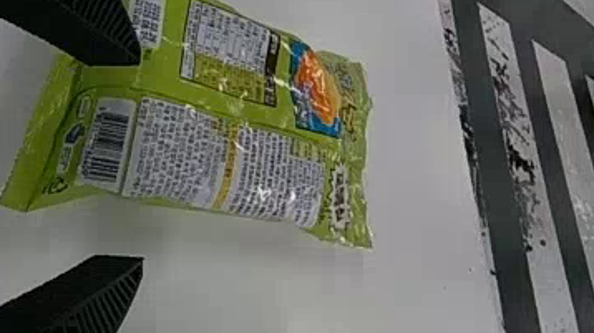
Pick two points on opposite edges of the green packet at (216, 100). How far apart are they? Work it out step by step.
Physical size: about 22.6 cm
Edge pixels: (48, 82), (366, 117)
Size in the image = sqrt((366 - 48)^2 + (117 - 82)^2) = 320 px
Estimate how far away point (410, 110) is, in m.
0.407
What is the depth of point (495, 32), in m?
2.446
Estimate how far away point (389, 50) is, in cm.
41.6
